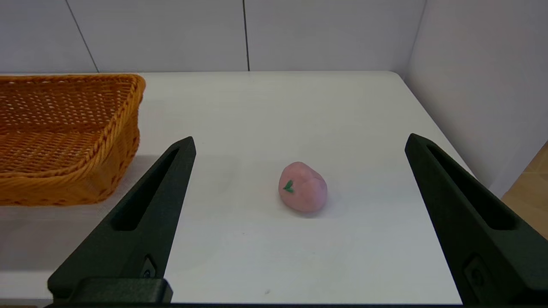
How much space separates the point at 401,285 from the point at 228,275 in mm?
179

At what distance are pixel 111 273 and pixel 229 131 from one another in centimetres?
44.9

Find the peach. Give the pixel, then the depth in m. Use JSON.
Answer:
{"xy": [303, 187], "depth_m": 0.332}

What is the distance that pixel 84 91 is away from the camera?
0.42 metres

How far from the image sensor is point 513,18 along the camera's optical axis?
358 mm

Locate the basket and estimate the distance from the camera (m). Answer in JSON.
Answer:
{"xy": [64, 141], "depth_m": 0.441}

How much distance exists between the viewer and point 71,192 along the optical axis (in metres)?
0.29

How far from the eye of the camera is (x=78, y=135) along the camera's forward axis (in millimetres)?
454

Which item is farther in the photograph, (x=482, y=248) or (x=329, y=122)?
(x=329, y=122)

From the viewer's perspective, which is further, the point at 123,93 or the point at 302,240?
the point at 123,93

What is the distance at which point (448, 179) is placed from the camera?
9.2 centimetres

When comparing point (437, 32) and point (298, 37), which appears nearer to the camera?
point (437, 32)

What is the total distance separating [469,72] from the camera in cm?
44.2

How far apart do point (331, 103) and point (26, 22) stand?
761 millimetres

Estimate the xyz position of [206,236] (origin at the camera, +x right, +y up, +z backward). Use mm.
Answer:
(-81, -99, -331)

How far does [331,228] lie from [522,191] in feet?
1.03

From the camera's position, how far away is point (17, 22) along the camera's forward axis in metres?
0.68

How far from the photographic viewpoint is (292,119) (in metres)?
0.53

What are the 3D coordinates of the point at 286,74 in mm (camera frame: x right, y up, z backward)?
(30, 203, -701)
